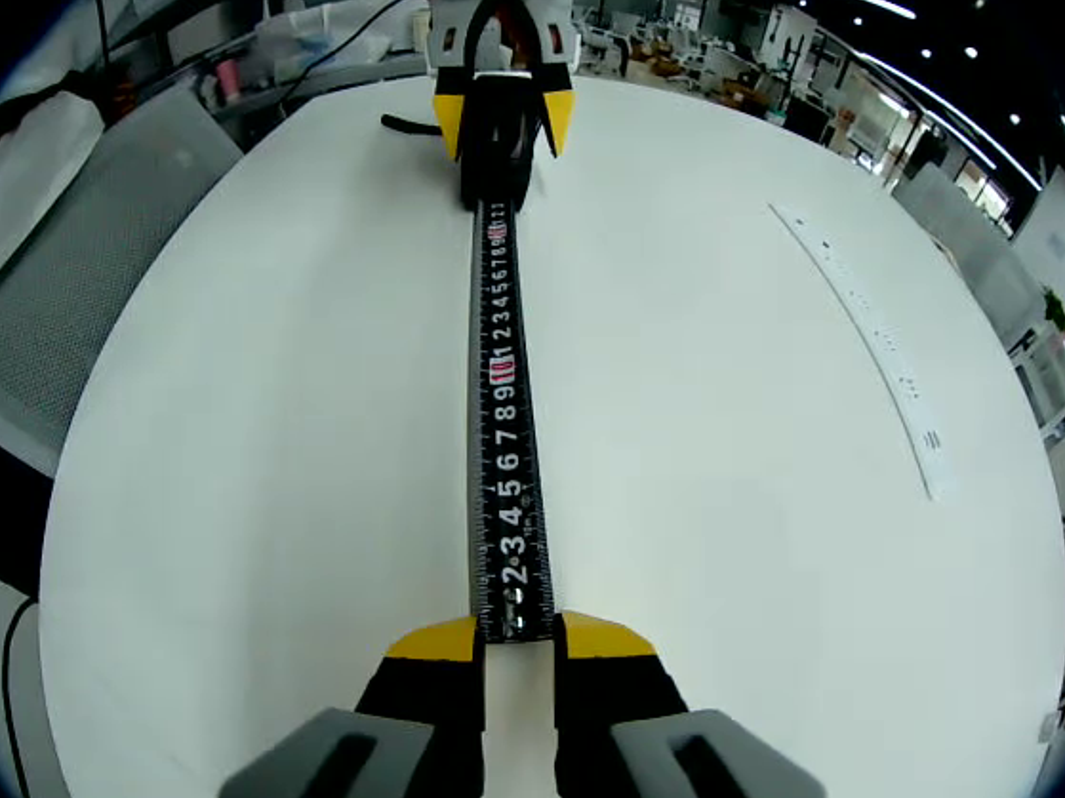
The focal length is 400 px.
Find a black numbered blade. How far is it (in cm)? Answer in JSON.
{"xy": [511, 578], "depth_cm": 11.8}
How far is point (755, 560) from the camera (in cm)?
14.0
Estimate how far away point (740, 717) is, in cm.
11.0
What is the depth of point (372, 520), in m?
0.14
